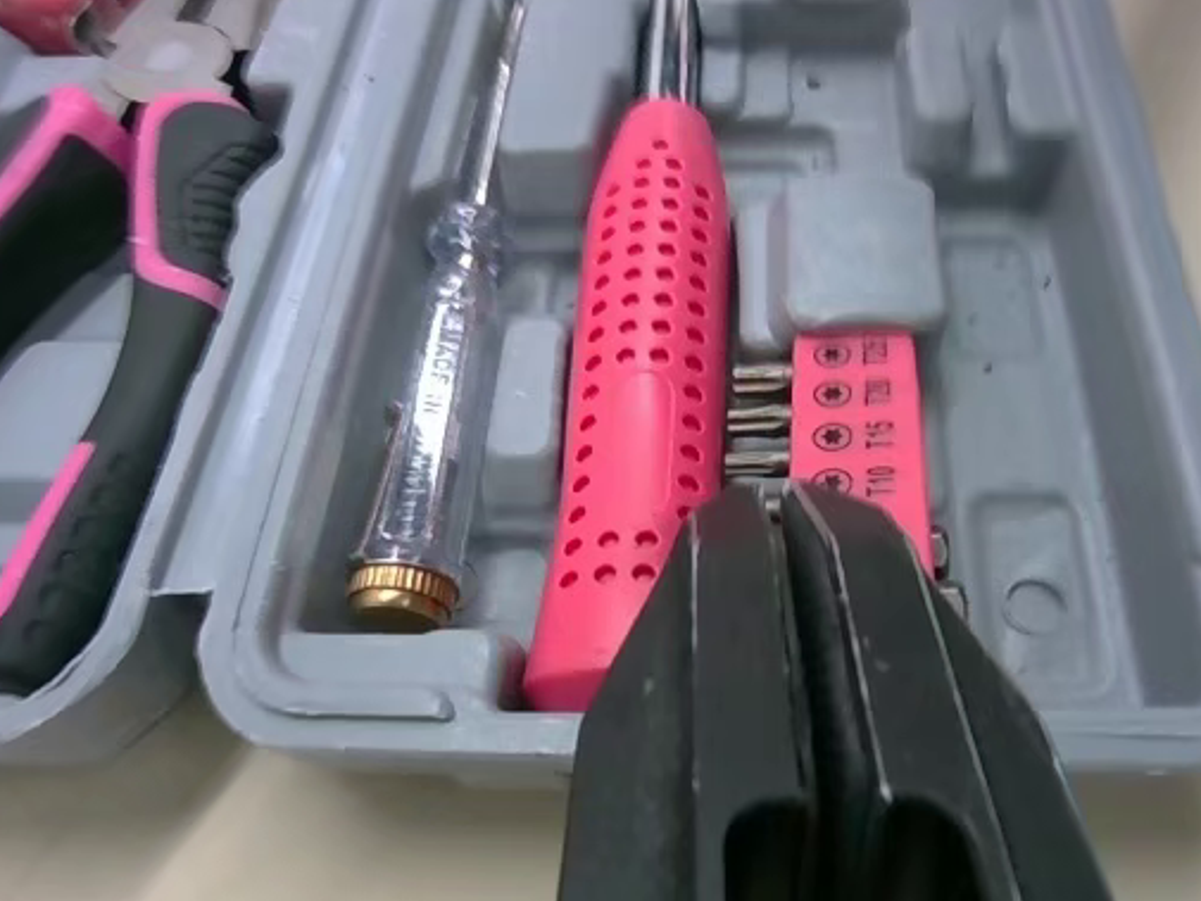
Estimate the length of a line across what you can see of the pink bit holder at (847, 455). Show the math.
True size ≈ 1.7 cm
Opposite edges: (789, 460), (925, 449)
Apparent size = √((925 - 789)² + (460 - 449)²) = 136 px
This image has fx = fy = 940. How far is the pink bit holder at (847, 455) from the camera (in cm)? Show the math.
Distance = focal length · true size / apparent size = 940 · 1.7 / 136 = 11.8 cm
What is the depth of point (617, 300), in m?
0.130
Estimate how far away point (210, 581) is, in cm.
11.0
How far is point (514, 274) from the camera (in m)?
0.145
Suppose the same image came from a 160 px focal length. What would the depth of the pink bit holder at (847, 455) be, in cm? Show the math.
Distance = focal length · true size / apparent size = 160 · 1.7 / 136 = 2.0 cm
